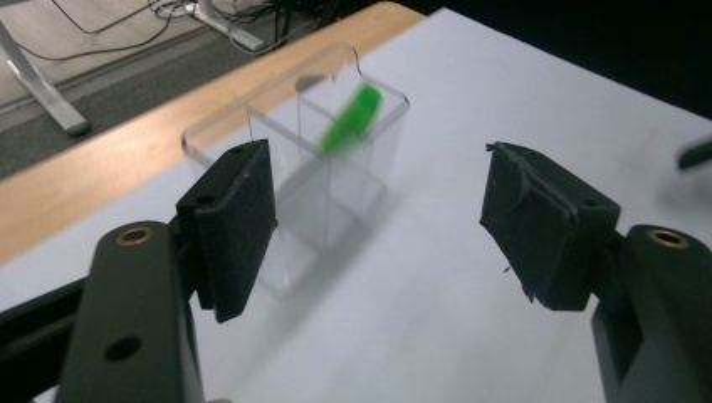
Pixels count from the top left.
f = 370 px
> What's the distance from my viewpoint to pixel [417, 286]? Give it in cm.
24.7cm
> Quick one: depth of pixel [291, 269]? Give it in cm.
24.6cm
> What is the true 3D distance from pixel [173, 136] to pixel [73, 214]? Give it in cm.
10.8cm
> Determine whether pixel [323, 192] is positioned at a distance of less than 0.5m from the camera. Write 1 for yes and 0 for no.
1
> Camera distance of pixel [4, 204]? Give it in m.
0.282m
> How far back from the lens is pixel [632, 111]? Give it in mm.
403mm
